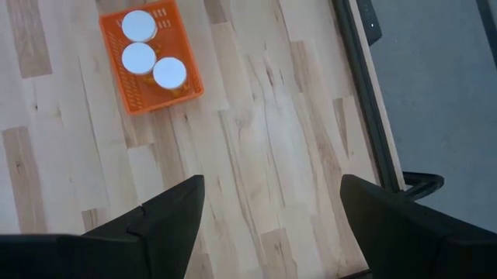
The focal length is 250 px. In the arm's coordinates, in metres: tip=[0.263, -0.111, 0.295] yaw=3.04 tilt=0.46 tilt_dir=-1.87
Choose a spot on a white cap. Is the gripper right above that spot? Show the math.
White cap: at (169, 70)
Spot straight below the gripper: (237, 169)
Error right in the picture: about -0.098 m
Error up in the picture: about 0.138 m
Picture right, in the arm's axes = (cos(yaw), sin(yaw)) = (cos(3.04), sin(3.04)) = (-0.995, 0.101)
Picture up, in the arm's axes = (-sin(yaw), cos(yaw)) = (-0.101, -0.995)
Move = error right * picture right + error up * picture up = -0.098 * (-0.995, 0.101) + 0.138 * (-0.101, -0.995) = (0.084, -0.147) m
Target = tip + move = (0.263, -0.111) + (0.084, -0.147) = (0.347, -0.258) m
Length of the move = sqrt(0.084^2 + (-0.147)^2) = 0.169 m
Lined up (within 0.02 m)? 0.169 >= 0.02, so no
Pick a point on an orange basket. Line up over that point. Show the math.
Orange basket: at (145, 97)
Spot straight below the gripper: (237, 169)
Error right in the picture: about -0.148 m
Error up in the picture: about 0.115 m
Picture right, in the arm's axes = (cos(yaw), sin(yaw)) = (cos(3.04), sin(3.04)) = (-0.995, 0.101)
Picture up, in the arm's axes = (-sin(yaw), cos(yaw)) = (-0.101, -0.995)
Move = error right * picture right + error up * picture up = -0.148 * (-0.995, 0.101) + 0.115 * (-0.101, -0.995) = (0.136, -0.129) m
Target = tip + move = (0.263, -0.111) + (0.136, -0.129) = (0.399, -0.240) m
Length of the move = sqrt(0.136^2 + (-0.129)^2) = 0.187 m
Already lined up (within 0.02 m)? 0.187 >= 0.02, so no
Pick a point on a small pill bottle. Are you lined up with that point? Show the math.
Small pill bottle: at (138, 25)
Spot straight below the gripper: (237, 169)
Error right in the picture: about -0.143 m
Error up in the picture: about 0.201 m
Picture right, in the arm's axes = (cos(yaw), sin(yaw)) = (cos(3.04), sin(3.04)) = (-0.995, 0.101)
Picture up, in the arm's axes = (-sin(yaw), cos(yaw)) = (-0.101, -0.995)
Move = error right * picture right + error up * picture up = -0.143 * (-0.995, 0.101) + 0.201 * (-0.101, -0.995) = (0.122, -0.214) m
Target = tip + move = (0.263, -0.111) + (0.122, -0.214) = (0.385, -0.325) m
Length of the move = sqrt(0.122^2 + (-0.214)^2) = 0.246 m
Lined up (within 0.02 m)? 0.246 >= 0.02, so no
